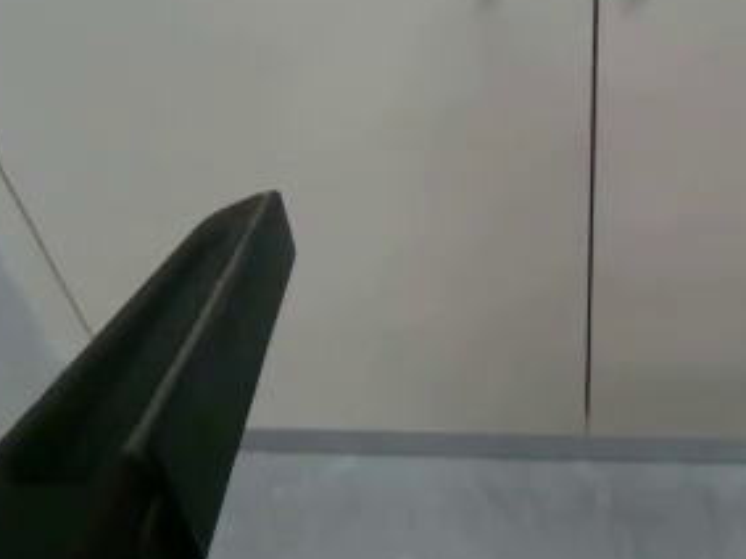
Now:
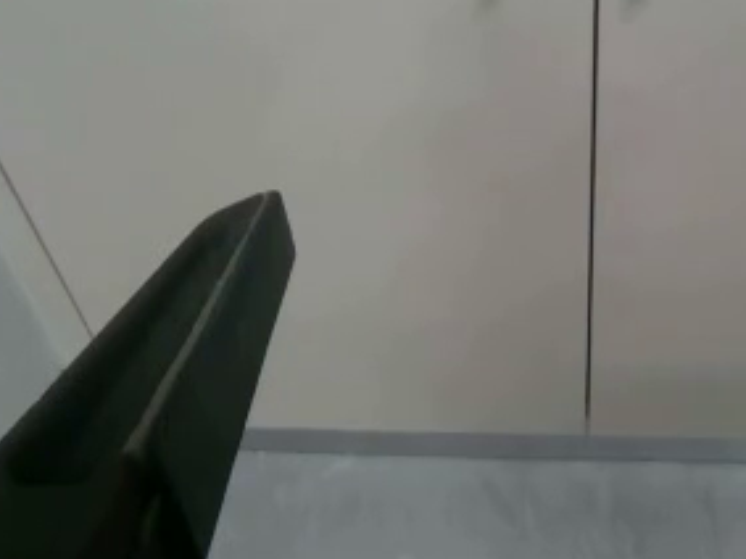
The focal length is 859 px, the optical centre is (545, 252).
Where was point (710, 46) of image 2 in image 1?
[709, 46]
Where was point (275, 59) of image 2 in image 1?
[274, 59]
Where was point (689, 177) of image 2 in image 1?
[688, 178]
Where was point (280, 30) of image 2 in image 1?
[279, 31]
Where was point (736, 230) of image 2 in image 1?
[736, 231]
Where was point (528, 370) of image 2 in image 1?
[527, 370]
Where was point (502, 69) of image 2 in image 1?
[501, 70]
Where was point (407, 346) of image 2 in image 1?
[406, 347]
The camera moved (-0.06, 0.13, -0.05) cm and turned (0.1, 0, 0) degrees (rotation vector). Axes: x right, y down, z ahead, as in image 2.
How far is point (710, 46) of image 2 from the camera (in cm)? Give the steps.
Same point in image 1: (709, 46)
Lens distortion: small
Without the rotation = (709, 46) rotated by (-0.1, 0, 0) degrees = (709, 48)
Disparity in y = 48 − 46 = 2 px, too small to triangulate
Estimated depth ≈ 48.5 cm
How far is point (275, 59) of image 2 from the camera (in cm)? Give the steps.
Same point in image 1: (274, 59)
Lens distortion: small
Without the rotation = (274, 59) rotated by (-0.1, 0, 0) degrees = (274, 61)
Disparity in y = 61 − 59 = 2 px, too small to triangulate
Estimated depth ≈ 49.1 cm
